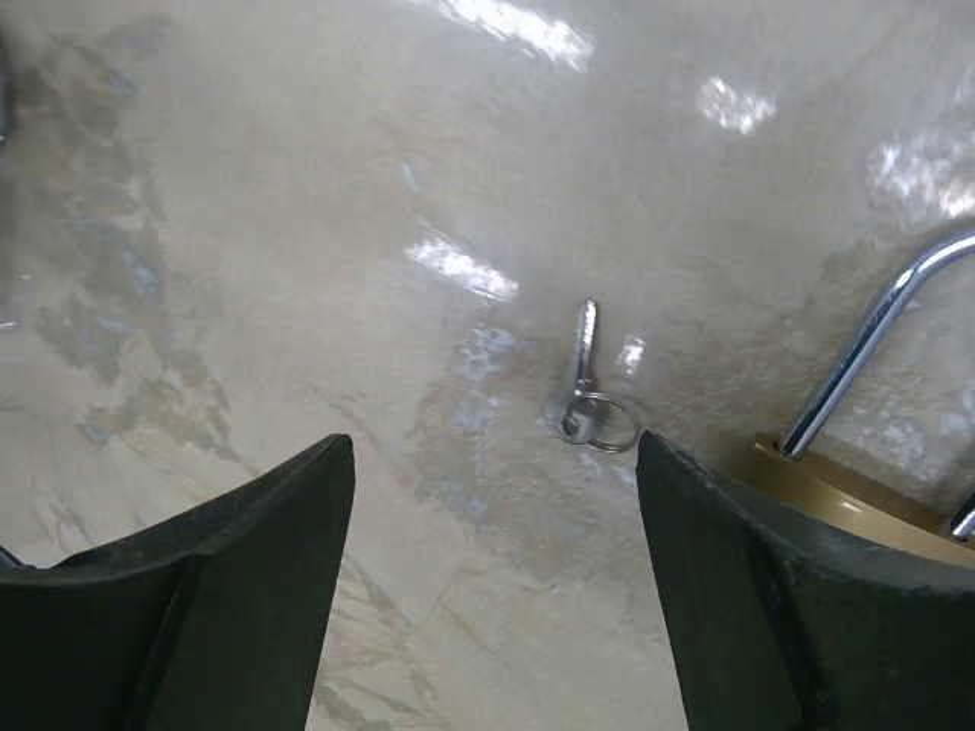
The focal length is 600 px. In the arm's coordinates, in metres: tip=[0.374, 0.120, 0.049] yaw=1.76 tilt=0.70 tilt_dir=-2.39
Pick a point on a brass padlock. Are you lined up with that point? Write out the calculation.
Brass padlock: at (811, 483)
Spot straight below the gripper: (549, 397)
Gap right in the image ≈ 0.074 m
Gap up in the image ≈ -0.008 m
Image right, in the arm's axes = (cos(yaw), sin(yaw)) = (cos(1.76), sin(1.76)) = (-0.188, 0.982)
Image up, in the arm's axes = (-sin(yaw), cos(yaw)) = (-0.982, -0.188)
Move = gap right × image right + gap up × image up = 0.074 × (-0.188, 0.982) + (-0.008) × (-0.982, -0.188) = (-0.006, 0.074) m
Goal = tip + move = (0.374, 0.120) + (-0.006, 0.074) = (0.368, 0.194) m
Distance to move = √((-0.006)² + 0.074²) = 0.074 m
Lined up (within 0.02 m)? 0.074 ≥ 0.02, so no
